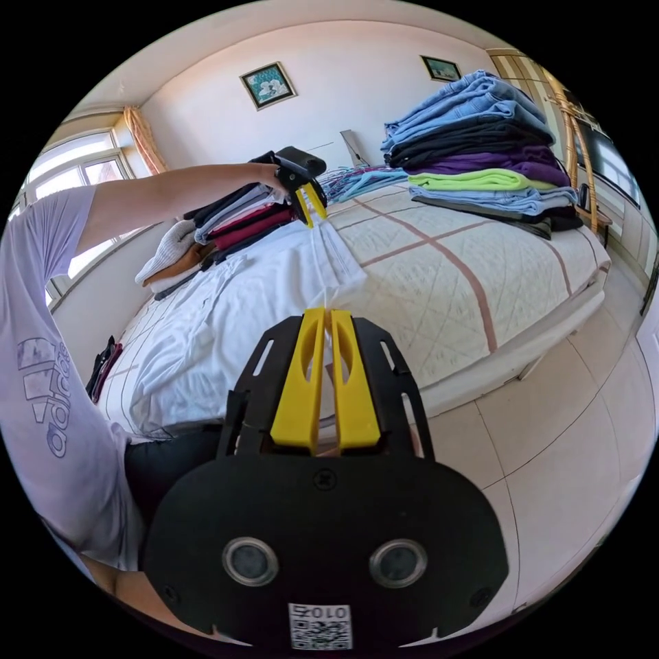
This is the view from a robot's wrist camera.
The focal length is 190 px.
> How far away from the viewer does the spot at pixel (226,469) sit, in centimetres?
Roughly 4.5 centimetres from the viewpoint.
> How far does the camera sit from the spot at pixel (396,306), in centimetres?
Roughly 21.2 centimetres.
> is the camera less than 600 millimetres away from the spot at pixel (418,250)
Yes
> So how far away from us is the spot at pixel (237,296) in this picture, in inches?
It's about 13.6 inches away.
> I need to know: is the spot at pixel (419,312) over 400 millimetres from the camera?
No
